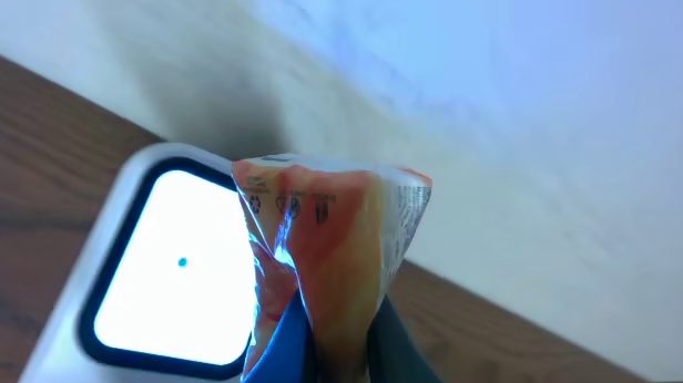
Question: Estimate the true distance between the point at (10, 260) and the orange crinkly plastic packet near (328, 251). (Unit: inches) Answer in JSON.
Answer: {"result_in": 7.9}

Question: How far away does the point at (299, 30) sit from the point where this was shot in inches? Answer in JSON.
Answer: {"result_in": 7.1}

